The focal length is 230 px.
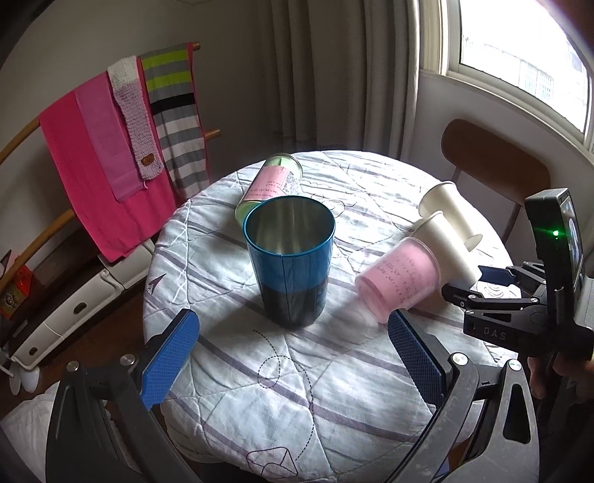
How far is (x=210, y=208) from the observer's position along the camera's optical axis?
35.2 cm

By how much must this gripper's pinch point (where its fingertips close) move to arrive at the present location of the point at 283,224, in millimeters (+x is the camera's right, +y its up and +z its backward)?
(-7, 51, -57)

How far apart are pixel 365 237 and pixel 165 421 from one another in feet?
1.045

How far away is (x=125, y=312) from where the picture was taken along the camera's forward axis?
0.987m

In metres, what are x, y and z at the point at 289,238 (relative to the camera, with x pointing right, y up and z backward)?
(-0.002, 0.006, -0.195)

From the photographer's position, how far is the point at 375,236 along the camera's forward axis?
28.8cm

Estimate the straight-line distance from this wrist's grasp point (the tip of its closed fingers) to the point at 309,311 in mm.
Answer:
70

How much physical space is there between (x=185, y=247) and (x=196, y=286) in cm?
7.6

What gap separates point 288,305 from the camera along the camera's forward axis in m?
0.182

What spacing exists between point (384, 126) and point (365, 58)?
29.2 cm

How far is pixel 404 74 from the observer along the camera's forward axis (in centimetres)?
55.0

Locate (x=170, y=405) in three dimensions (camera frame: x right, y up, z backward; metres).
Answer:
(-0.116, -0.154, -0.156)

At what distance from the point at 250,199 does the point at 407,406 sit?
273mm

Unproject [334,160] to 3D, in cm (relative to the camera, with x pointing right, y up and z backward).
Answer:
(8.8, 17.4, -44.2)

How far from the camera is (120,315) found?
38.16 inches

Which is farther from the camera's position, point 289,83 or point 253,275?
point 289,83

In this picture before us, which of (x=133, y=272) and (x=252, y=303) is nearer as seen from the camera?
(x=252, y=303)

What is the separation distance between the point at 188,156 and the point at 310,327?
945 millimetres

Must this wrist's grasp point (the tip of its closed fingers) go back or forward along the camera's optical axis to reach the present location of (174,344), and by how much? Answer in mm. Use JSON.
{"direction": "back", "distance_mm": 48}

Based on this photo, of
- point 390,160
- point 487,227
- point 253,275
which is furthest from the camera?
point 390,160

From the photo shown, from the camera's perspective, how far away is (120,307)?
3.275 feet

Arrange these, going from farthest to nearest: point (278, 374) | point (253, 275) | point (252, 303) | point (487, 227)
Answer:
point (487, 227), point (253, 275), point (252, 303), point (278, 374)

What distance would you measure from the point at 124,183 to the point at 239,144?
756 mm

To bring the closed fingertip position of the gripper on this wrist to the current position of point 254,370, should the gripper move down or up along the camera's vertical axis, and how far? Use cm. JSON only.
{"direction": "down", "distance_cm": 7.8}

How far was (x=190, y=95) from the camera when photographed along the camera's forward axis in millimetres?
748

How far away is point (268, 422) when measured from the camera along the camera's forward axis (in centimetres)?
14.6

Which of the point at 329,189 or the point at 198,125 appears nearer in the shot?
the point at 329,189
